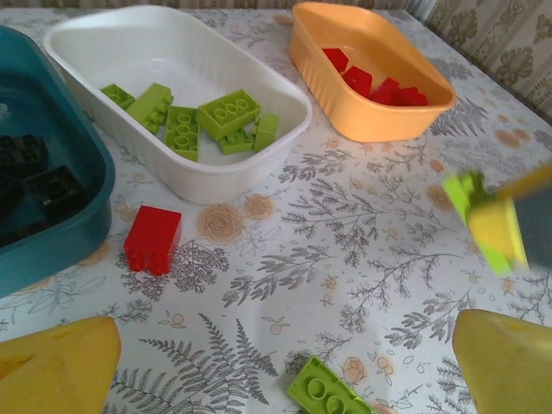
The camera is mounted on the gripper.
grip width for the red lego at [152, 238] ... 3.4 cm
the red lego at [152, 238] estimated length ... 4.9 cm
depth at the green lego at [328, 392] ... 23.1 cm
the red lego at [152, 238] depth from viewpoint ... 24.5 cm
